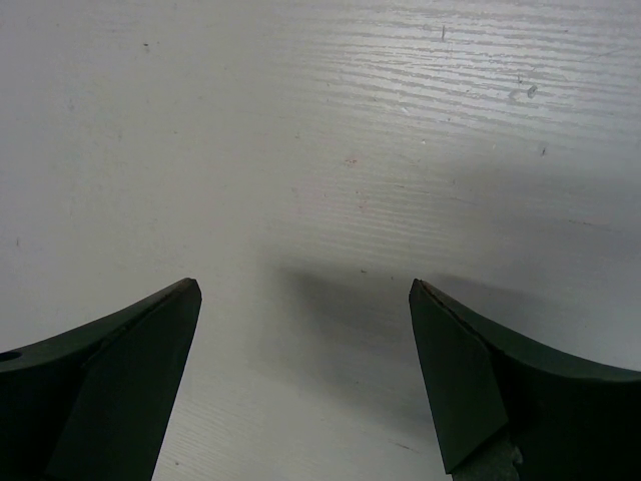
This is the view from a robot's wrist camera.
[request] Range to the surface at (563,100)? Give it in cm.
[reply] That's 14.3 cm.
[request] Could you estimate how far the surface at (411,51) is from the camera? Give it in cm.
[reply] Depth: 15.8 cm.
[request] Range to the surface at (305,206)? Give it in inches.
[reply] That's 7.6 in.
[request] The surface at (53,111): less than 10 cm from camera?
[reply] No.
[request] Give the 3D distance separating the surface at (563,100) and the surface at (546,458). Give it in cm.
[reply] roughly 12.9 cm
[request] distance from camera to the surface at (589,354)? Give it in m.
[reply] Its depth is about 0.160 m.
